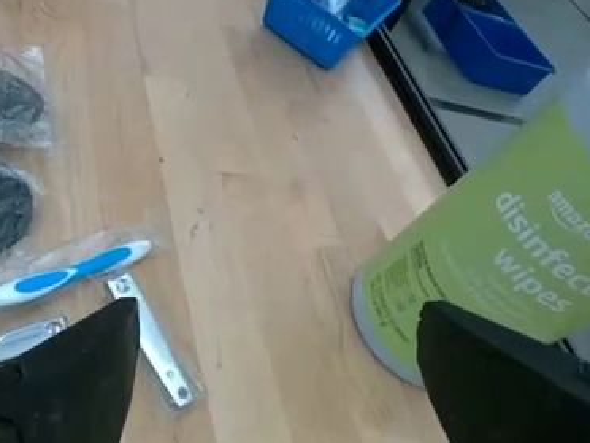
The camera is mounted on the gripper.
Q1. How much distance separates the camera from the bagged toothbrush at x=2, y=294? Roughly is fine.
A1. Close to 24 centimeters.

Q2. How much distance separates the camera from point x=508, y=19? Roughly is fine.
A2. Close to 322 centimeters.

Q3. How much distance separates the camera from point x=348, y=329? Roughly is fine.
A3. Close to 36 centimeters.

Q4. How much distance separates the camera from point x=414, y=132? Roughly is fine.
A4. Close to 57 centimeters.

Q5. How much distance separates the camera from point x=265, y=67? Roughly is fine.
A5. Close to 50 centimeters.

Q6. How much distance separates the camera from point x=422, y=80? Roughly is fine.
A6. Close to 274 centimeters.

